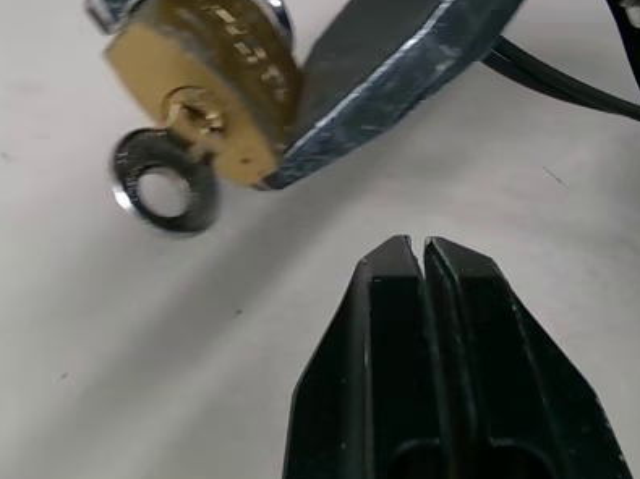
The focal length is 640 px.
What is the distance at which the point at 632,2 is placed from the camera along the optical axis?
14.5cm

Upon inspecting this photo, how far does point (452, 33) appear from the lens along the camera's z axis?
8.5cm

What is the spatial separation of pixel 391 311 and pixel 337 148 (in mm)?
29

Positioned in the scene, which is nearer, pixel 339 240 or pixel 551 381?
pixel 551 381

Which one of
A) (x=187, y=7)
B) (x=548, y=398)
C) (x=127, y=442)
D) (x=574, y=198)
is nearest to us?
(x=548, y=398)

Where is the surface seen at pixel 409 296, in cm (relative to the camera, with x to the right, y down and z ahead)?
(1.1, 0.7, 7.7)

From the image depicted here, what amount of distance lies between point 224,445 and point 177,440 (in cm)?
1.4

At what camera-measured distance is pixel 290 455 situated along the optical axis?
2.45 inches

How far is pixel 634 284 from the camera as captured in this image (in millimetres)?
258

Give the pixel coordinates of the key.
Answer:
[167, 177]

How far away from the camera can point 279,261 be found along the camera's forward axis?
0.772 ft

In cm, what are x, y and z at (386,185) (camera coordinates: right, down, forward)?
(2.8, -2.3, 26.9)

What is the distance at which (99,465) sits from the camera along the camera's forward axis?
182 mm

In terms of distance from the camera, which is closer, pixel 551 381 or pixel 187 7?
pixel 551 381

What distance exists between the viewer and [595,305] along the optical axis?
0.248m

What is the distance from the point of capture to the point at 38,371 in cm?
19.5

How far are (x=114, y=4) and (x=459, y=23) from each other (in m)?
0.048

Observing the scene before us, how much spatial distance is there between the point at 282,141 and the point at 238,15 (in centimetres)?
2.0
